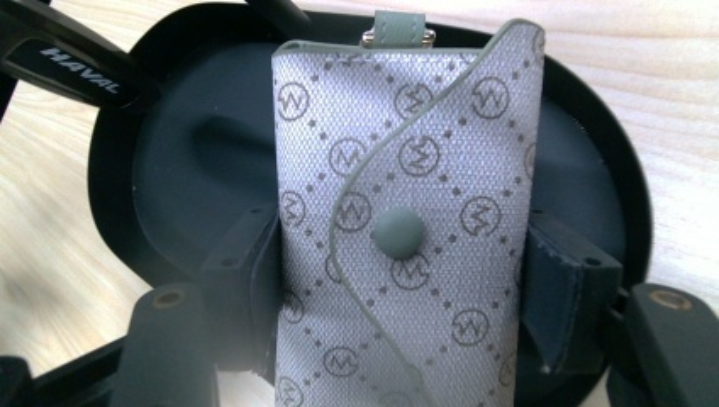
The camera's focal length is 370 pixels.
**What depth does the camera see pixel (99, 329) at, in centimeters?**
24.6 centimeters.

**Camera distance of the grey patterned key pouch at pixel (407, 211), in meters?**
0.076 meters.

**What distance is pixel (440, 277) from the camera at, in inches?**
3.1 inches.

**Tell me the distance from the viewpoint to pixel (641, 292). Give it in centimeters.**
6.3 centimeters.

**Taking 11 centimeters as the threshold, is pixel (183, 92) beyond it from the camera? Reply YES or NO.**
YES.

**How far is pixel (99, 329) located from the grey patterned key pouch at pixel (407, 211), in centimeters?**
26.5 centimeters.

